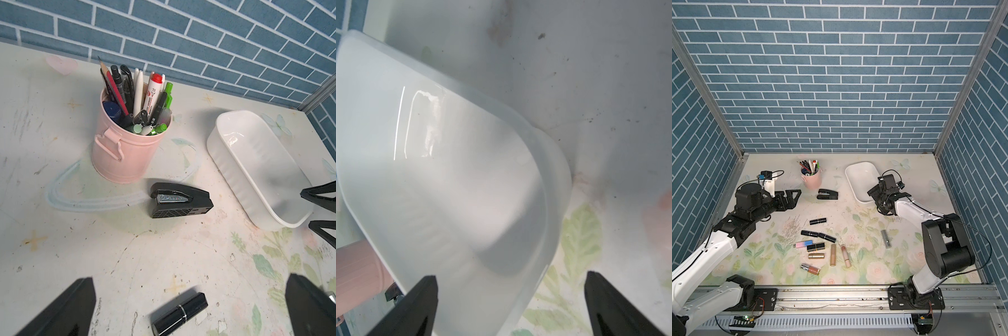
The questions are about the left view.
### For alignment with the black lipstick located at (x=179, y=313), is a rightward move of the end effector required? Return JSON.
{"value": false}

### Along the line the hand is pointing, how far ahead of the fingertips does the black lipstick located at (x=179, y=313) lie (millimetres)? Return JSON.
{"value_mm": 95}

